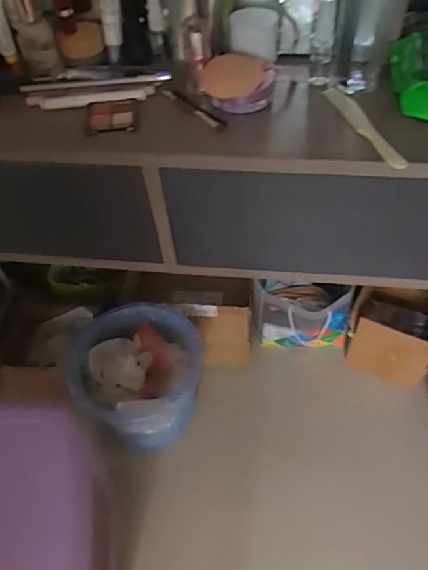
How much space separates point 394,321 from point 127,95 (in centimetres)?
89.9

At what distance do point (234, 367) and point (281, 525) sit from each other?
36.8cm

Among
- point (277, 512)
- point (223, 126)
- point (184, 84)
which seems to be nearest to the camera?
point (223, 126)

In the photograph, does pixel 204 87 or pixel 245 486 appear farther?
pixel 245 486

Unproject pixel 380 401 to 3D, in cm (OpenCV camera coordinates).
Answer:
(38.6, 27.2, 105.9)

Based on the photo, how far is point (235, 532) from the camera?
94.1cm

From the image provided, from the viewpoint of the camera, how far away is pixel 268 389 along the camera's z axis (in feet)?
3.594

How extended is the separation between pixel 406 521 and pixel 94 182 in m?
0.881

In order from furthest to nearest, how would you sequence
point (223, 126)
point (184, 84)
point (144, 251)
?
1. point (144, 251)
2. point (184, 84)
3. point (223, 126)

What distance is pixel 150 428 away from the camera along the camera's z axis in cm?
89.8

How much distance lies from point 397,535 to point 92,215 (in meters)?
0.849

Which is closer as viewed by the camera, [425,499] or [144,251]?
[144,251]

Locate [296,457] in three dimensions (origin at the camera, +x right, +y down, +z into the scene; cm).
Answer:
(18.3, 38.4, 101.3)

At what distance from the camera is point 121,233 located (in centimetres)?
66.8

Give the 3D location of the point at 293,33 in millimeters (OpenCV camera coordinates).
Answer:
(113, -356, 675)

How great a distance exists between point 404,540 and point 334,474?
0.179 m

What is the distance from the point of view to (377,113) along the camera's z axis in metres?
0.555

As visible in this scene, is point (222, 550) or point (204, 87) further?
point (222, 550)

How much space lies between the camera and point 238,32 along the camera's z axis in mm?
568

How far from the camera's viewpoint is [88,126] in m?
0.551

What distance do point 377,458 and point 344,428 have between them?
0.091 metres

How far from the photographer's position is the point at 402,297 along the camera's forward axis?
1.150 meters

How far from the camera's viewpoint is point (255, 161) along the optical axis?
19.96 inches
